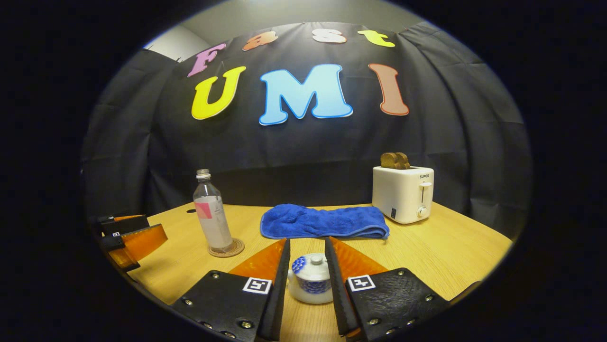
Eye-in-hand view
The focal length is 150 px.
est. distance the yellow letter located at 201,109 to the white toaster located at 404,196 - 94 cm
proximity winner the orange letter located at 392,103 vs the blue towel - The blue towel
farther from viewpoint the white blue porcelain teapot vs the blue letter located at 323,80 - The blue letter
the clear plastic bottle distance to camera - 23 cm
